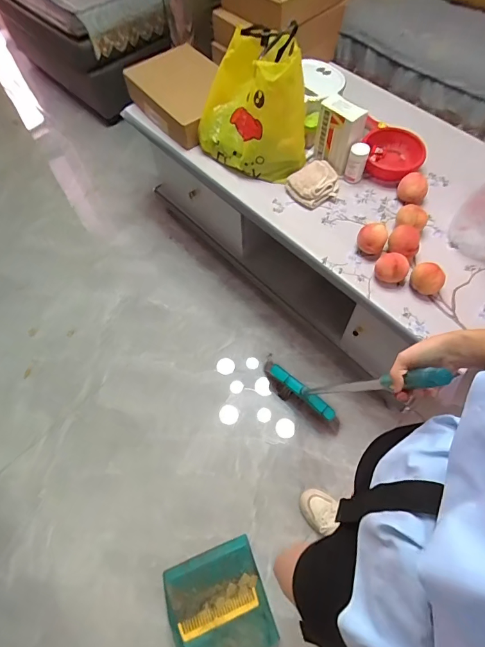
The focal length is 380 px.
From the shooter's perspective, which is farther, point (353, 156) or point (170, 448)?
point (170, 448)

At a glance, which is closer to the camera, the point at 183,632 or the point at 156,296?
the point at 183,632

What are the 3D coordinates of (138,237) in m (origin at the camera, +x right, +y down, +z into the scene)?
(-0.431, -0.357, 1.562)

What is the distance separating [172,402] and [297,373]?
437 millimetres

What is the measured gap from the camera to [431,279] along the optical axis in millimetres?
889

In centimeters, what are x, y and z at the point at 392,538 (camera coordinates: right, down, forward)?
(14.7, 21.1, 37.2)

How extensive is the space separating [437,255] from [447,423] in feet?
2.06

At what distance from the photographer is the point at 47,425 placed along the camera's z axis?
1.24m

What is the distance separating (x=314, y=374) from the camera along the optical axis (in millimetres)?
1318

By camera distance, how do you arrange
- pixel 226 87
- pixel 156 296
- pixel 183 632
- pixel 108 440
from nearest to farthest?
pixel 183 632 → pixel 226 87 → pixel 108 440 → pixel 156 296

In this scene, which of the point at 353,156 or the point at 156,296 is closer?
the point at 353,156

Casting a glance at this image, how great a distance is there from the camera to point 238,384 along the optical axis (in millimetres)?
1318

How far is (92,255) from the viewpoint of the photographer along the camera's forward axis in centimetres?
156.9

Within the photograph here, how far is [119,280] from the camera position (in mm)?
1514

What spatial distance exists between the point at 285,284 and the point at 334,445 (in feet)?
1.77

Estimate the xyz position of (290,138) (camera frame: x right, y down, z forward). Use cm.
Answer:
(12.5, -48.2, 98.8)

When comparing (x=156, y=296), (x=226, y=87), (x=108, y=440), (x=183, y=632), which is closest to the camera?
(x=183, y=632)

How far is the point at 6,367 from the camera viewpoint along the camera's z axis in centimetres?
136.0

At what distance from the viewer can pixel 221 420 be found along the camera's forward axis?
125.2 cm

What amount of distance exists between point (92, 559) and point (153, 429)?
1.285 feet

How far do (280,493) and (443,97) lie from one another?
1688mm

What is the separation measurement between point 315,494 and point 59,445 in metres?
0.81

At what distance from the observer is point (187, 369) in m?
1.35
